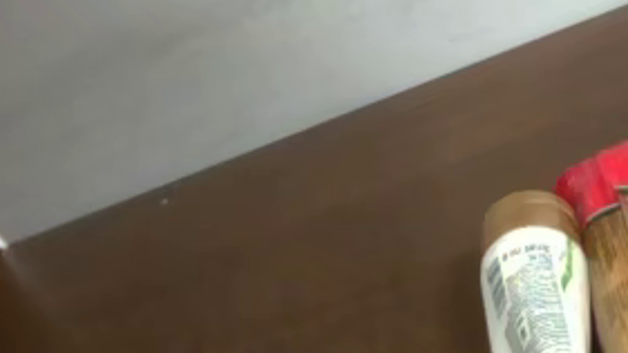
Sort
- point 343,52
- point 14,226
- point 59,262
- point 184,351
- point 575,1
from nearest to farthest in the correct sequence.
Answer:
1. point 184,351
2. point 575,1
3. point 343,52
4. point 59,262
5. point 14,226

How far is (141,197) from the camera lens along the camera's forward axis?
0.733 metres

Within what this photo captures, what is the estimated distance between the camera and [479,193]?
0.445 m

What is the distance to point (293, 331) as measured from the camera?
0.427 meters

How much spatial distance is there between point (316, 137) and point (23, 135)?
27.8cm

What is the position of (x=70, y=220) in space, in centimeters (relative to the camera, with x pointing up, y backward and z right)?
(-4.2, -77.4, -23.4)

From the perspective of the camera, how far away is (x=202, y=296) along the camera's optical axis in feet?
1.697

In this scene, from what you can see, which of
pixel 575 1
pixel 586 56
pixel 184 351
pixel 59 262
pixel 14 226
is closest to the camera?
pixel 184 351

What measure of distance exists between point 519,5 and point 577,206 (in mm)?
288

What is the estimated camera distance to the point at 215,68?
2.150ft

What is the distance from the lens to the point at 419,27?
1.976 feet

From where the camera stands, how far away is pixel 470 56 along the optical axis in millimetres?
609

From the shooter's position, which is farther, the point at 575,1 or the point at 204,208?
the point at 204,208

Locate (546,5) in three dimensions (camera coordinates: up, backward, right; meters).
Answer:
(0.141, -0.573, 0.192)

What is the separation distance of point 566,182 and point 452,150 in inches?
5.90

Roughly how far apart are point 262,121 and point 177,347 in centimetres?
25.5

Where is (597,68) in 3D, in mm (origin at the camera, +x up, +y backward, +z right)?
(79, -498, 205)

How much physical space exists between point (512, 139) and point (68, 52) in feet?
1.312

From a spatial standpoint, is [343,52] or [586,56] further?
[343,52]

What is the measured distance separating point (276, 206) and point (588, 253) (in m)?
0.306

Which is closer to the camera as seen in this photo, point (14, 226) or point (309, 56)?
point (309, 56)

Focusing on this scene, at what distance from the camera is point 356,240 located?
47.5 cm

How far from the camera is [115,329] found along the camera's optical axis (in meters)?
0.541
